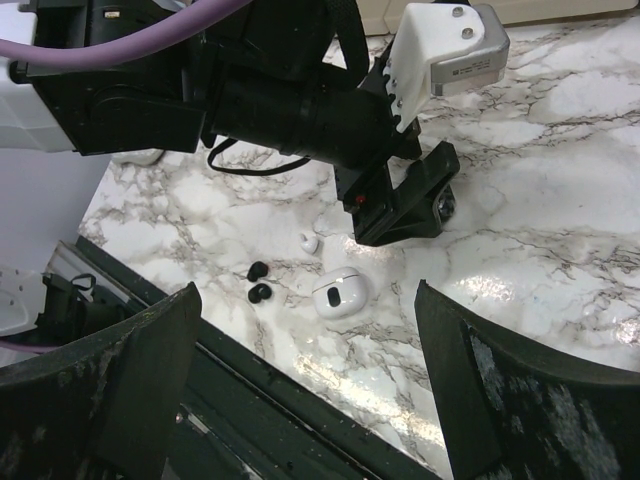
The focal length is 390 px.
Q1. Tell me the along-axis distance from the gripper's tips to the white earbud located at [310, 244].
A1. 186 mm

